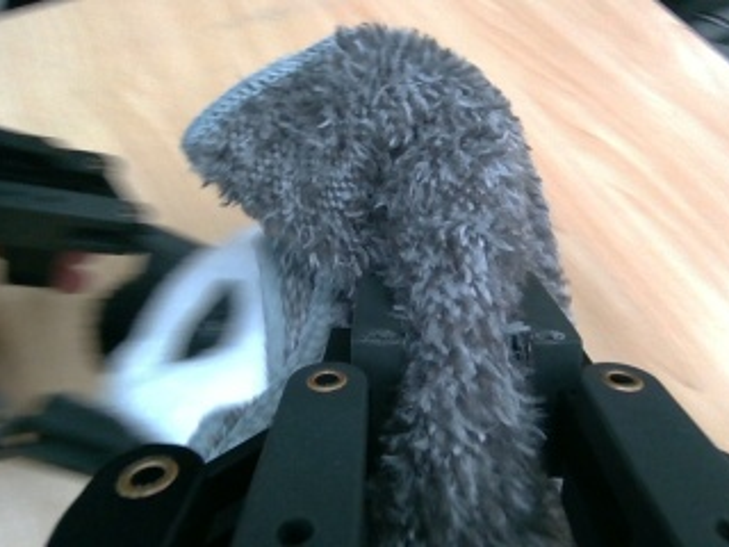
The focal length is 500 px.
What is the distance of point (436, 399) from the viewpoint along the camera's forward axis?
0.075 metres

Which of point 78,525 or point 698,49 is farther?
point 698,49

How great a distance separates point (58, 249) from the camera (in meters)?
0.174

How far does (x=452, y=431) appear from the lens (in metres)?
0.073

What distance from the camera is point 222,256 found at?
0.152 meters

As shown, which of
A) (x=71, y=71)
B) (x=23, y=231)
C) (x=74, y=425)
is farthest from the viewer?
(x=71, y=71)

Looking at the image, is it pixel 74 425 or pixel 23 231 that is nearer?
pixel 74 425

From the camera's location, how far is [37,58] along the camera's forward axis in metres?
0.320

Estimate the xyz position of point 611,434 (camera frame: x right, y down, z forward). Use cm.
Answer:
(3.1, 2.0, 5.9)

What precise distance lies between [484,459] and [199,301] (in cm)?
10.4

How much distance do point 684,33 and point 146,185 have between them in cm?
36.2

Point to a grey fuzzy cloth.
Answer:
(402,192)

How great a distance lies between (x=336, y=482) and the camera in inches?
2.11

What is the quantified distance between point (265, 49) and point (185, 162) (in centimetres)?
9.8

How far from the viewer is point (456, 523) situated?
6.9cm

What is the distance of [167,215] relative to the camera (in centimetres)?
26.5

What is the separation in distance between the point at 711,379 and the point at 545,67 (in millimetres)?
211

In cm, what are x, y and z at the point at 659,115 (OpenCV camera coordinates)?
(18.2, -9.8, 29.1)
